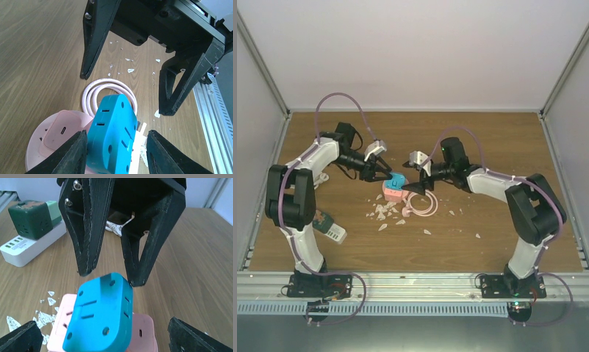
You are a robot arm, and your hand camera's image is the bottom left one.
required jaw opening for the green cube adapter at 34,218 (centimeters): 7.2
